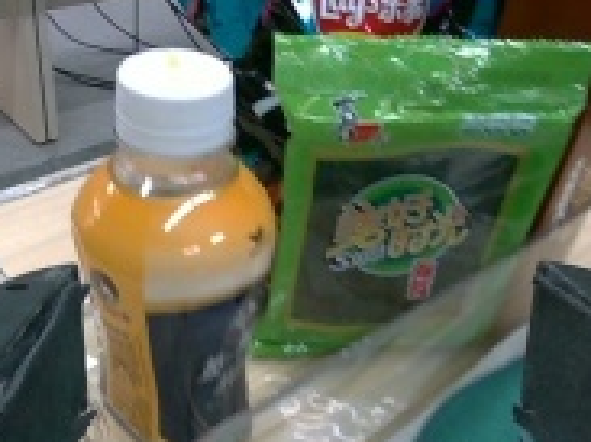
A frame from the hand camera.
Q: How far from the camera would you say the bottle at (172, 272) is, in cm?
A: about 18.4 centimeters
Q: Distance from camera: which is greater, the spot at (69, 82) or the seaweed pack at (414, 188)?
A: the spot at (69, 82)
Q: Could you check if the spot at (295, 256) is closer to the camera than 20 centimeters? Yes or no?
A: no
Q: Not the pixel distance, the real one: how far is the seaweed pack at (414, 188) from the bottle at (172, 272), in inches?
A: about 4.9 inches
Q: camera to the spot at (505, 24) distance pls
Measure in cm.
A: about 29.5 centimeters
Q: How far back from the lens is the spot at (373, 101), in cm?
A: about 25.2 centimeters
